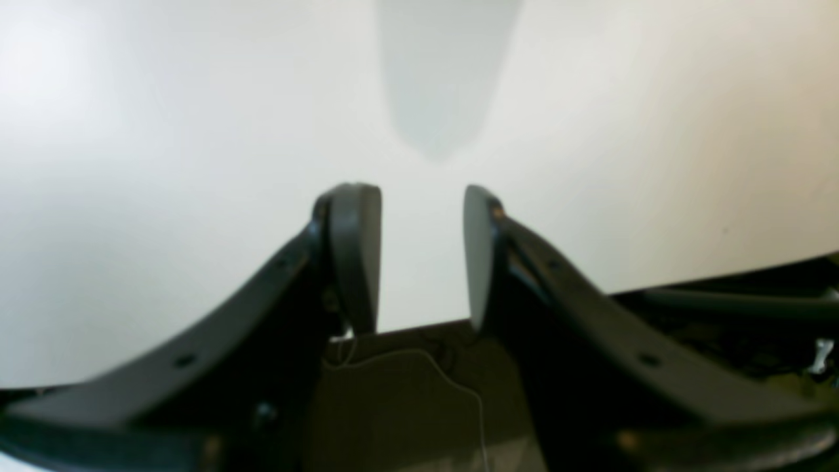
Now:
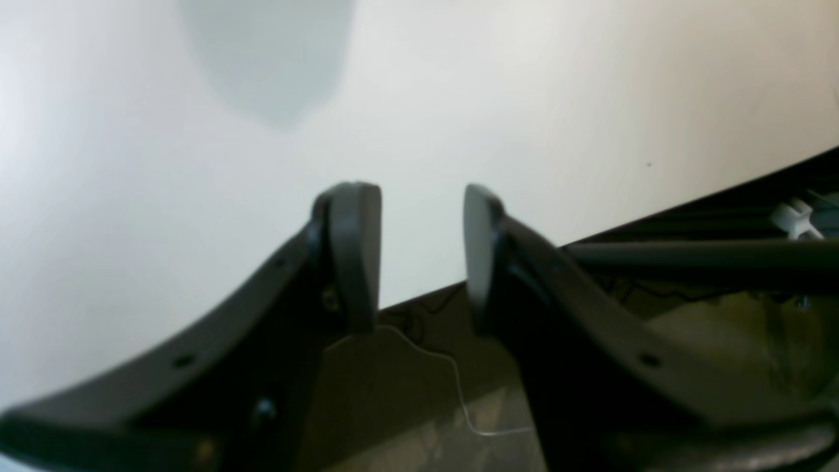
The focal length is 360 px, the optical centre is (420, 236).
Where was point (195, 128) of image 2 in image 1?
[371, 156]
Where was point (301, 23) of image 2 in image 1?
[455, 88]
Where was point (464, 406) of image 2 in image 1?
[484, 448]
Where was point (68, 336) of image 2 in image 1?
hidden
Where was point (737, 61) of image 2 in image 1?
[806, 153]
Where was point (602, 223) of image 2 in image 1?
[672, 277]
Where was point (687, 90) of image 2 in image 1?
[758, 173]
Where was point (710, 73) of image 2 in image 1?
[780, 160]
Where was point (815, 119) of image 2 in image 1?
out of view
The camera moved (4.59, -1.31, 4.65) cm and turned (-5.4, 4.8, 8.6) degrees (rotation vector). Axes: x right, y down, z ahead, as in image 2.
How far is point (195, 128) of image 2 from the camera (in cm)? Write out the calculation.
Same point in image 1: (371, 156)
Lens distortion: small
With the camera's turn undone = (371, 156) rotated by (5.4, -4.8, -8.6) degrees = (324, 129)
Shift in x = 324 - 195 = 129 px
Pixels from centre = 324 - 420 = -96 px
Depth = (focal length · move right - pixels from centre · move ahead) / shift = (360 · 4.59 - (-96) · 4.65) / 129 = (1652.4 - (-446.4)) / 129 = 2098.8 / 129 = 16.3 cm
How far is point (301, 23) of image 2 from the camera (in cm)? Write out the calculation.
Same point in image 1: (455, 88)
Lens distortion: small
With the camera's turn undone = (455, 88) rotated by (5.4, -4.8, -8.6) degrees = (400, 46)
Shift in x = 400 - 301 = 99 px
Pixels from centre = 400 - 420 = -20 px
Depth = (focal length · move right - pixels from centre · move ahead) / shift = (360 · 4.59 - (-20) · 4.65) / 99 = (1652.4 - (-93)) / 99 = 1745.4 / 99 = 17.6 cm
